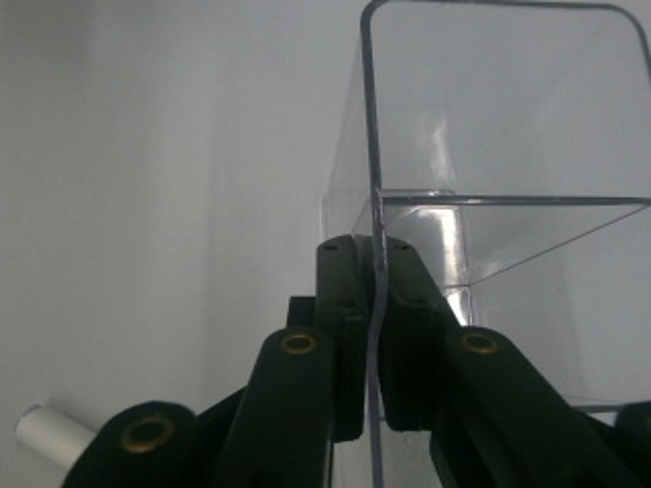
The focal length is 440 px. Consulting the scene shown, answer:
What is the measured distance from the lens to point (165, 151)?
0.617ft

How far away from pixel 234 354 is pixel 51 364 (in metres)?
0.07

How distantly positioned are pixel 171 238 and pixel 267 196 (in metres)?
0.04

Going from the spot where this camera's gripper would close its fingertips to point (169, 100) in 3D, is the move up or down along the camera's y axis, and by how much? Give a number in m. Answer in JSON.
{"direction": "up", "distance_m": 0.070}

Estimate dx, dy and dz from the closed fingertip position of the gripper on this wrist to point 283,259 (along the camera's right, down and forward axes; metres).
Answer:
(-0.023, 0.000, 0.069)

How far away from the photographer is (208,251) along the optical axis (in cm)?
17.9

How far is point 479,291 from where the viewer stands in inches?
6.96

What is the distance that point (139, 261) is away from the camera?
0.17 metres

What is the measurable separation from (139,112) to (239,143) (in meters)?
0.05

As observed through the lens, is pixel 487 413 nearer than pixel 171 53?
Yes

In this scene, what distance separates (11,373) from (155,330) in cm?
5.3

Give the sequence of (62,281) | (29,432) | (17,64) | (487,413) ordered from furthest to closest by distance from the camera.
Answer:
(17,64) > (62,281) > (29,432) > (487,413)

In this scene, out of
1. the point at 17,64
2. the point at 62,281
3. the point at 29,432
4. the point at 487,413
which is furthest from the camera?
the point at 17,64

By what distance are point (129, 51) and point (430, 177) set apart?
148 millimetres

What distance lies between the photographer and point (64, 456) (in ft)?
0.48

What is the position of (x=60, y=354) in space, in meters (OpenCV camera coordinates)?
(-0.099, 0.041, 0.162)

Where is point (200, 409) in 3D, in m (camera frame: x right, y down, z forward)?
(-0.046, 0.062, 0.163)

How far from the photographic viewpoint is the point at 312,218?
18.8 cm

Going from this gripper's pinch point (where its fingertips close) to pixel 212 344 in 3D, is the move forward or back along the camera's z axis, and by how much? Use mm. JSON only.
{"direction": "forward", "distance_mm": 57}

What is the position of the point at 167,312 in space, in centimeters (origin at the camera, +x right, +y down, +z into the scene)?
(-6.2, 2.7, 17.1)

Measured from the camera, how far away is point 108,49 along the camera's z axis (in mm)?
198

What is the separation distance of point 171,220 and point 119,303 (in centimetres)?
3.9

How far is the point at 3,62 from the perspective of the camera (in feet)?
0.62

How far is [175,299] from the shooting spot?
172 millimetres

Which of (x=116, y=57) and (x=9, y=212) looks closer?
(x=9, y=212)

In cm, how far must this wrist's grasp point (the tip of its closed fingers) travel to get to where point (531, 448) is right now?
6.7
